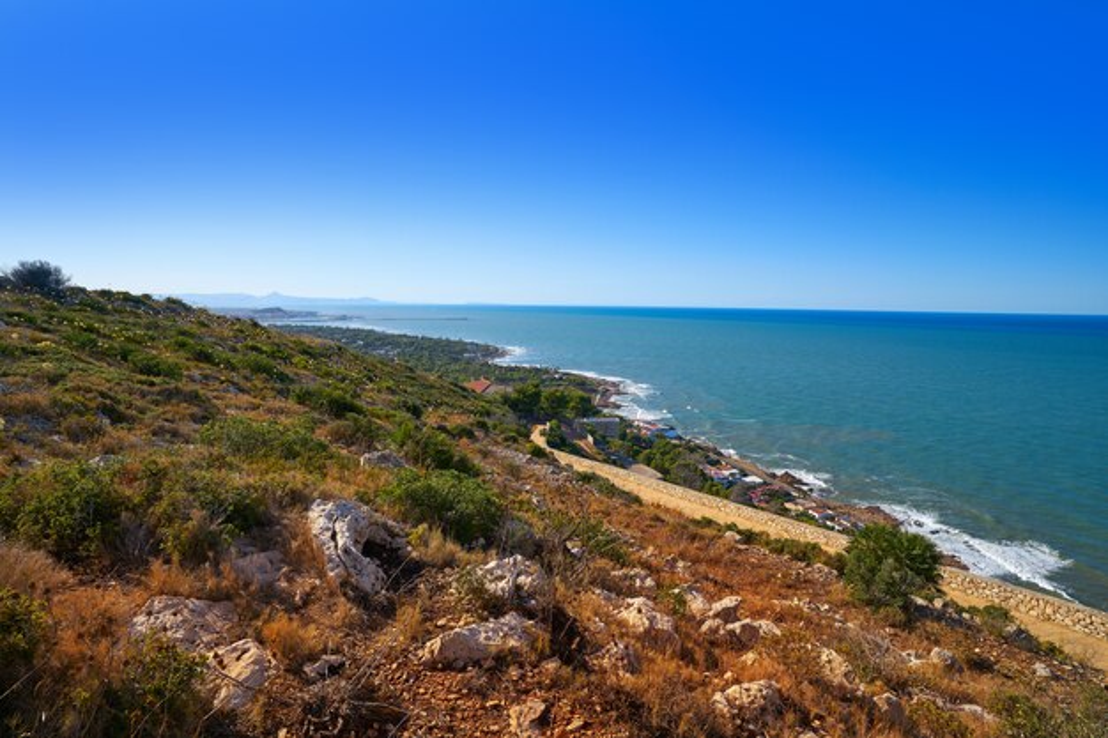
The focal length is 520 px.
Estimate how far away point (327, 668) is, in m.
4.469
